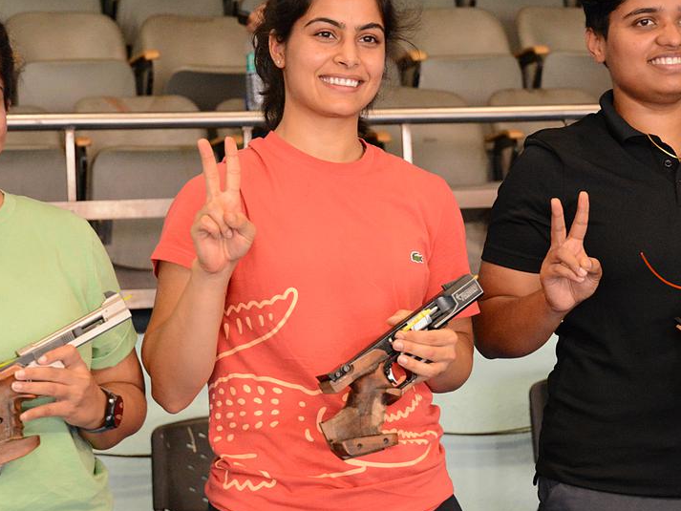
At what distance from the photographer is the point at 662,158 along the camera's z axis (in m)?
1.73

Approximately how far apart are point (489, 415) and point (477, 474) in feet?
0.52

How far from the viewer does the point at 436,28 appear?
15.3 feet

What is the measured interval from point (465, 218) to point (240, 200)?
83.4 inches

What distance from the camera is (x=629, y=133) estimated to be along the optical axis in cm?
172

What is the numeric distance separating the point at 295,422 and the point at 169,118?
1523 millimetres

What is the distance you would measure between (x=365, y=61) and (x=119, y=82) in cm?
263

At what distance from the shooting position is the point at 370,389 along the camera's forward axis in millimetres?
1420

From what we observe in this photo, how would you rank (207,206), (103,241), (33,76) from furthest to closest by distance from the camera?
(33,76), (103,241), (207,206)

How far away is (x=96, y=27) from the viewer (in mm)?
4366

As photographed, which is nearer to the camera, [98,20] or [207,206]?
[207,206]

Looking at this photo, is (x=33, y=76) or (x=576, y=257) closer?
(x=576, y=257)

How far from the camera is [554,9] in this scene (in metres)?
4.92

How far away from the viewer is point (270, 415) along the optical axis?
1.46 metres

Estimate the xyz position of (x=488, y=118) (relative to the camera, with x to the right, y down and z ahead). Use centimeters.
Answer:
(39, -36, 298)

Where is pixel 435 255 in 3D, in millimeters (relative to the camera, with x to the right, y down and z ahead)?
(136, 0, 1610)

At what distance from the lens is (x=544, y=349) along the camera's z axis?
3.02 m

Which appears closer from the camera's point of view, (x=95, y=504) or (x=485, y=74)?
(x=95, y=504)

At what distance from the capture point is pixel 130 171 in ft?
11.2

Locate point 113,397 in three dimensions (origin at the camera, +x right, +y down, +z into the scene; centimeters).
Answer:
(-31, 19, 148)

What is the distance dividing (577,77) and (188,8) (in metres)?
1.69

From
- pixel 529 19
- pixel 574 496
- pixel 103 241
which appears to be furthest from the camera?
pixel 529 19

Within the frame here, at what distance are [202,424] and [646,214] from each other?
1.22 m
